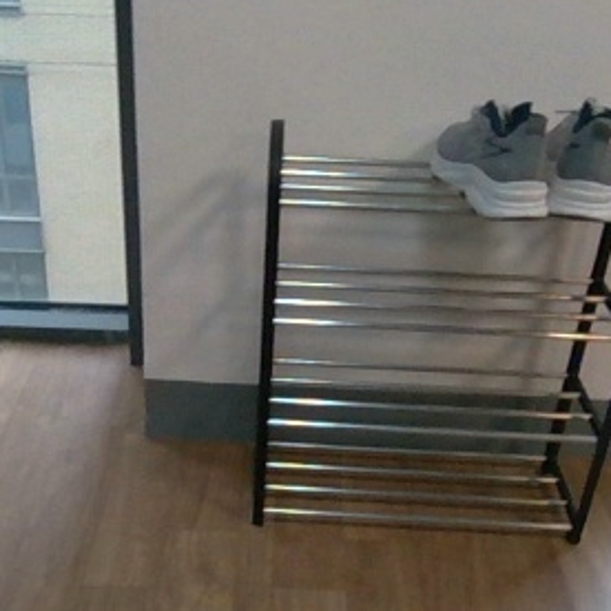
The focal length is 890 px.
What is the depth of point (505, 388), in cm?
136.9
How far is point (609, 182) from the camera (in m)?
1.022
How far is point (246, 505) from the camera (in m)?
1.226
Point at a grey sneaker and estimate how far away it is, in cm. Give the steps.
Position in the image: (488, 156)
Edge pixels: (486, 105), (490, 215)
Size in the image = sqrt((490 - 486)^2 + (215 - 105)^2) = 110 px
Real size: about 13.1 cm
Depth = focal length * real size / size in the image = 890 * 13.1 / 110 = 106.0 cm
